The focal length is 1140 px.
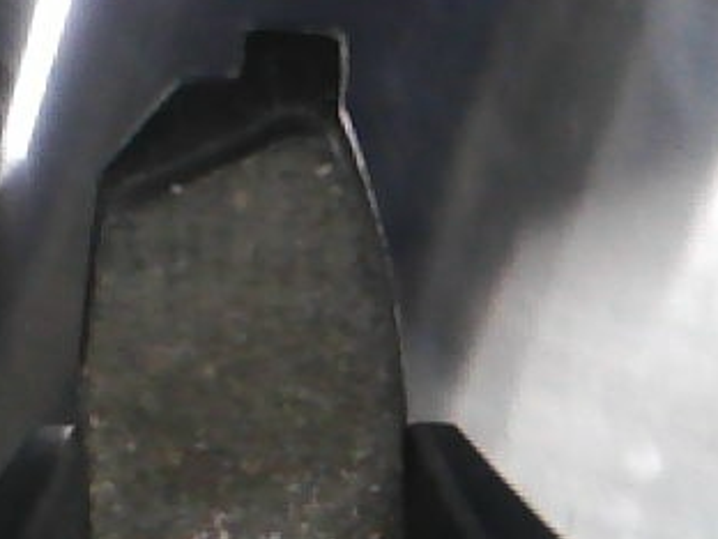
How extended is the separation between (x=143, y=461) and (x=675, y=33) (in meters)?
0.109

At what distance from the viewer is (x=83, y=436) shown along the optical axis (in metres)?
0.114

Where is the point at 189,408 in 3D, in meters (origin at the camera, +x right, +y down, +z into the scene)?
(-0.017, 0.014, 0.114)

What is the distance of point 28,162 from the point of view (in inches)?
7.11

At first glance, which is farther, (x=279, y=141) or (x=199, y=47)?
(x=199, y=47)

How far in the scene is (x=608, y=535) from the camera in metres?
0.181

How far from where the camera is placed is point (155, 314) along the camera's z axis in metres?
0.112

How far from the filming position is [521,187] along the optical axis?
7.07 inches

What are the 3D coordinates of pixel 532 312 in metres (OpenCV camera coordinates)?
(0.026, 0.006, 0.178)

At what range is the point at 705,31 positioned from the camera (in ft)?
0.583

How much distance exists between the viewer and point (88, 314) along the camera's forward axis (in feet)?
0.387

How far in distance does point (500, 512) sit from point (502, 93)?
0.295 ft

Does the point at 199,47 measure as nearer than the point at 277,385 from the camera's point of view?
No

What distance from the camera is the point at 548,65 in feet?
0.586

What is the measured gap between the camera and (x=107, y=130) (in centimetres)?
18.2

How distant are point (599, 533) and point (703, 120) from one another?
0.212 ft

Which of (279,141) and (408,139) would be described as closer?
(279,141)

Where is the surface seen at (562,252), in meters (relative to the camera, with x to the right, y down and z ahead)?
(0.031, -0.003, 0.179)

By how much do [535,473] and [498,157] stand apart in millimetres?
49

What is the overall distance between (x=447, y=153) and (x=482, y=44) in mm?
17

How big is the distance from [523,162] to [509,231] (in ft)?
0.036
